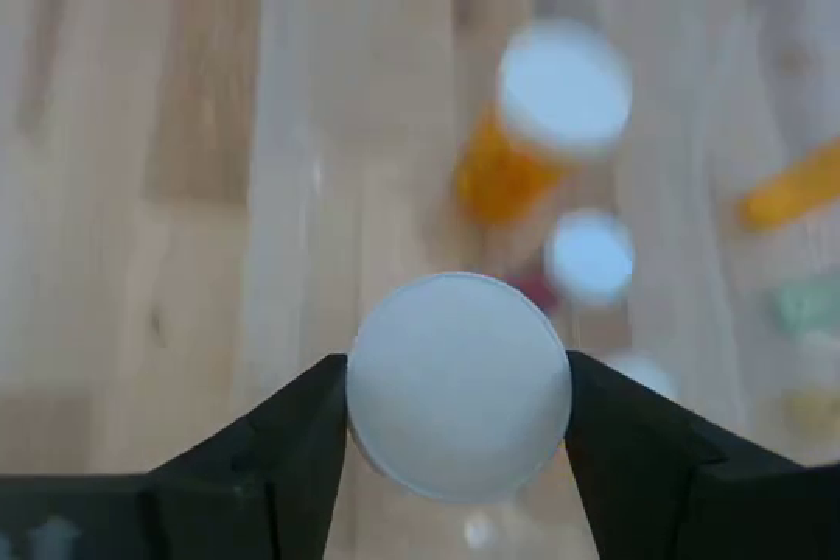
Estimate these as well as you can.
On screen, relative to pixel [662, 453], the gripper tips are higher.
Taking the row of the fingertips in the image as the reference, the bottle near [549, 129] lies above it.
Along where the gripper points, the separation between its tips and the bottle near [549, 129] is 2.9 inches.
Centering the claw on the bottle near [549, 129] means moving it 1.7 inches right and 1.8 inches up.
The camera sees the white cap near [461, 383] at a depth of 3.9 inches.
